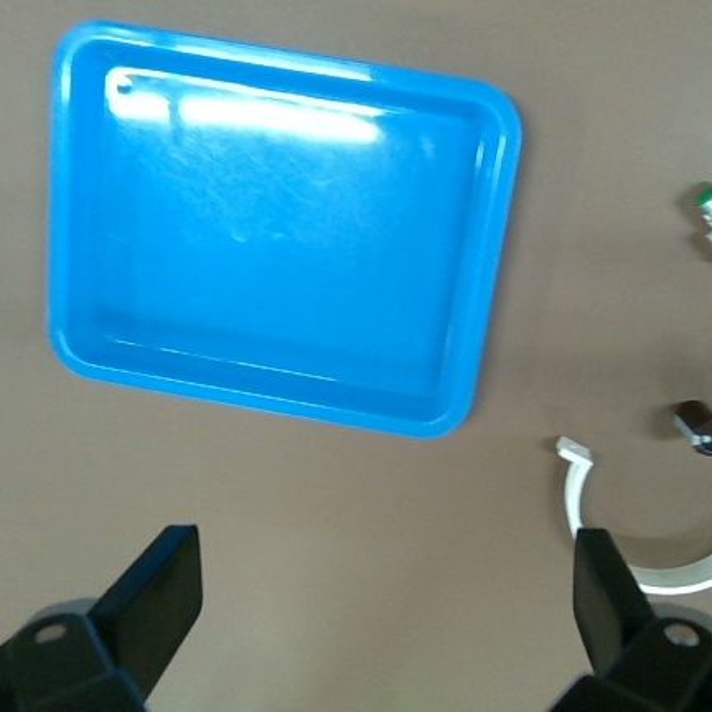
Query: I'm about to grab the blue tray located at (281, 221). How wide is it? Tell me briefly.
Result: That'd be about 33.2 centimetres.
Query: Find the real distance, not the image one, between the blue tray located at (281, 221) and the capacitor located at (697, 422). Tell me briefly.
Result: Straight line: 34.6 centimetres.
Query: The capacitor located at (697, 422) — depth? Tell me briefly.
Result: About 47.0 centimetres.
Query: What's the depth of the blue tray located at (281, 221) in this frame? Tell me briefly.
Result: Close to 48.7 centimetres.
